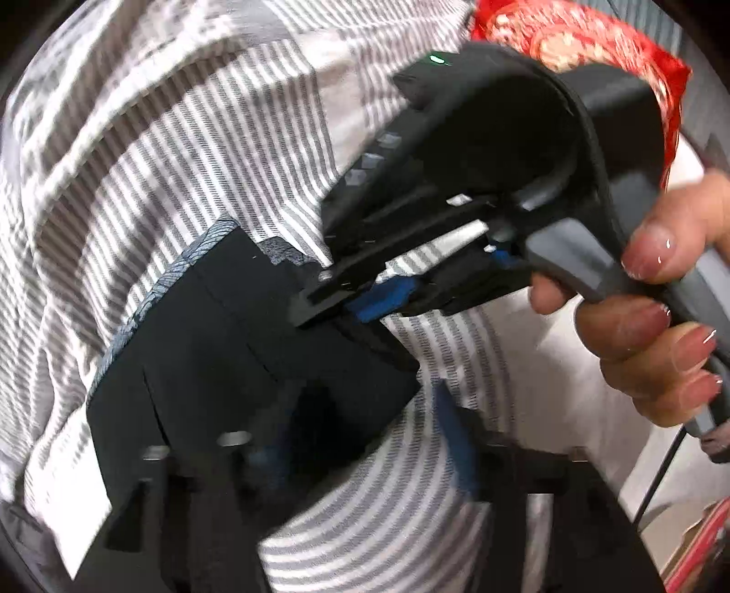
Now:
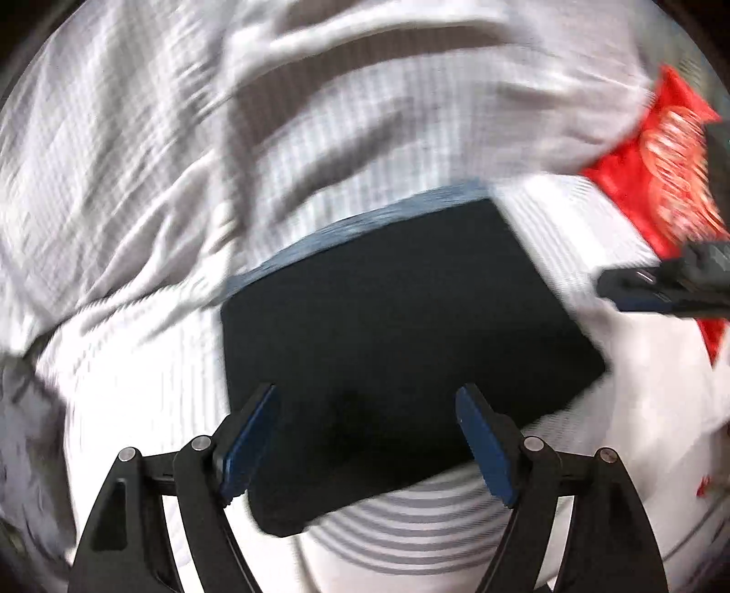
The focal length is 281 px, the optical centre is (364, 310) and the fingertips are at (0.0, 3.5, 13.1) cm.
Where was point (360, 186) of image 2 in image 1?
[156, 272]
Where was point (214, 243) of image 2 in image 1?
[83, 365]
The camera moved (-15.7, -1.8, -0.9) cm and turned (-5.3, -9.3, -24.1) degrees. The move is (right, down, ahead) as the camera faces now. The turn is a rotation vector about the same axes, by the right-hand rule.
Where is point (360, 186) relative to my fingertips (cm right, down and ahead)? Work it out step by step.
Same point in image 1: (156, 272)
Lens distortion: too large to triangulate
Depth by eye ≈ 30.7 cm
Right of the camera ≈ -0.4 cm
Down from the camera ≈ -14.5 cm
From the fingertips = (right, down, depth) - fingertips = (-0.4, -14.5, 30.7) - (0.0, 3.5, 13.1) = (-0.4, -18.0, 17.6) cm
Between the fingers? no
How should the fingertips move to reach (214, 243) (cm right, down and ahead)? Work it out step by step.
Same point in image 1: (83, 365)
Lens distortion: too large to triangulate
Depth by eye ≈ 29.5 cm
Right of the camera ≈ -17.9 cm
Down from the camera ≈ -8.0 cm
From the fingertips = (right, down, depth) - fingertips = (-17.9, -8.0, 29.5) - (0.0, 3.5, 13.1) = (-17.9, -11.5, 16.4) cm
Between the fingers? no
